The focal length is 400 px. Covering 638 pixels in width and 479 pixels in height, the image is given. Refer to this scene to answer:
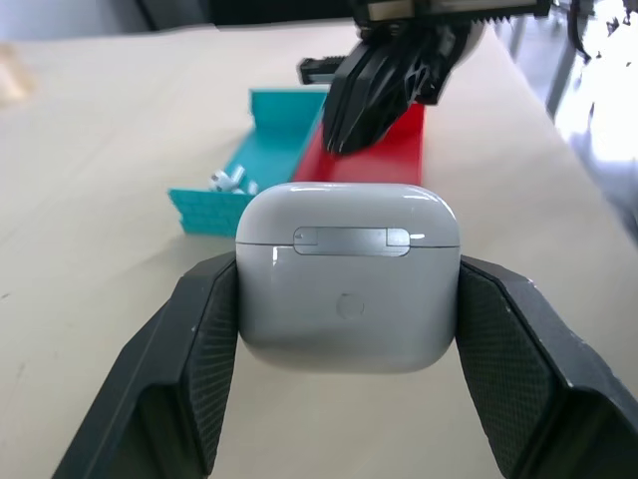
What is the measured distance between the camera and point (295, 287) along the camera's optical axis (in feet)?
0.287

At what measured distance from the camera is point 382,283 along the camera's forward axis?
0.088 metres

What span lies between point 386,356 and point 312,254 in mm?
28

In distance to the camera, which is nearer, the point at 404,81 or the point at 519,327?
the point at 519,327

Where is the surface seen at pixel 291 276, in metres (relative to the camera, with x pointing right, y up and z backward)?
(-0.006, -0.008, -0.088)

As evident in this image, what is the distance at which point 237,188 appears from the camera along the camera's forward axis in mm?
354

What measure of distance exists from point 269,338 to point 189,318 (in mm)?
26

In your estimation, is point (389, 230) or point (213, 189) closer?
point (389, 230)

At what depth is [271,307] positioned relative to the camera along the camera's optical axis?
0.088 metres

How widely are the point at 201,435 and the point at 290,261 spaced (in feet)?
0.127

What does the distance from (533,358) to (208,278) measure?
6.2 cm

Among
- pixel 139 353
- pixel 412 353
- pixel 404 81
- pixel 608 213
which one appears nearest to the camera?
pixel 139 353

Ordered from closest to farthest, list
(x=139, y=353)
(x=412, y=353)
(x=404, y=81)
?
(x=139, y=353)
(x=412, y=353)
(x=404, y=81)

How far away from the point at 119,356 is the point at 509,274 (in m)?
0.075

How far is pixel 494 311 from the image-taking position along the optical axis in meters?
0.074

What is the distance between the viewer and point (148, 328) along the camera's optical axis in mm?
67

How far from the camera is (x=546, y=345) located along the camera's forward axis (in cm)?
6.1

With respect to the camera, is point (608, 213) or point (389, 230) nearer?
point (389, 230)

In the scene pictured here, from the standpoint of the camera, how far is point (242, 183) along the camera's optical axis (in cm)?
36.6

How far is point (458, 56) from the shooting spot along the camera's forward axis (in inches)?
8.11

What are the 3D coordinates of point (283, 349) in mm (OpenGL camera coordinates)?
(-8, -25, -89)

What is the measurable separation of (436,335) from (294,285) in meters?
0.034

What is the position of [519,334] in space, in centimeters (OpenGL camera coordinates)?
(3.4, -1.5, -6.5)
